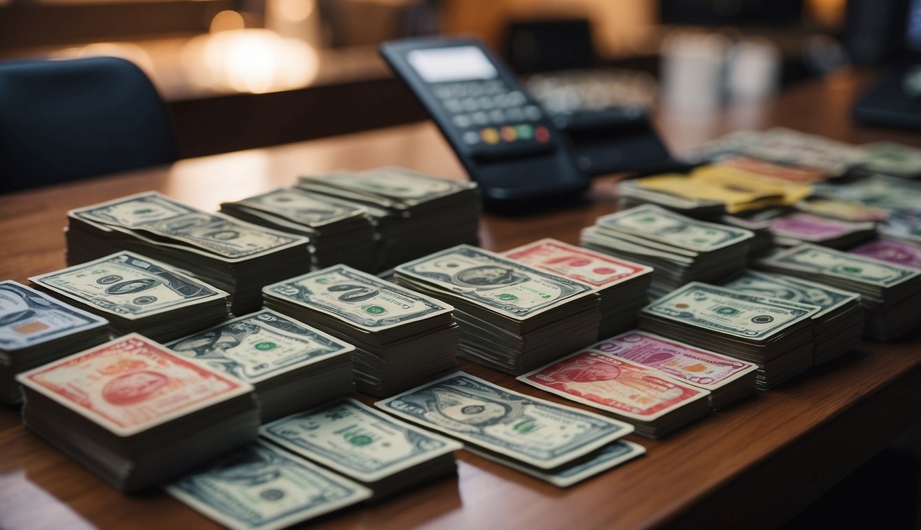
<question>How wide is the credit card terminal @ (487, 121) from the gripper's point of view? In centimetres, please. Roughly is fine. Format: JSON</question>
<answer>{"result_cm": 7}</answer>
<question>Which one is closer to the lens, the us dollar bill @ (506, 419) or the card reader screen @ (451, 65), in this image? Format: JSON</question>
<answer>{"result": "us dollar bill"}</answer>
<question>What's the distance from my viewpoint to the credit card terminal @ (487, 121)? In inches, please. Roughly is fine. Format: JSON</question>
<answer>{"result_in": 41}</answer>
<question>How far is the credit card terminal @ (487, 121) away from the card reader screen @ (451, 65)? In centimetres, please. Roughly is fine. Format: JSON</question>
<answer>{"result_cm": 6}</answer>
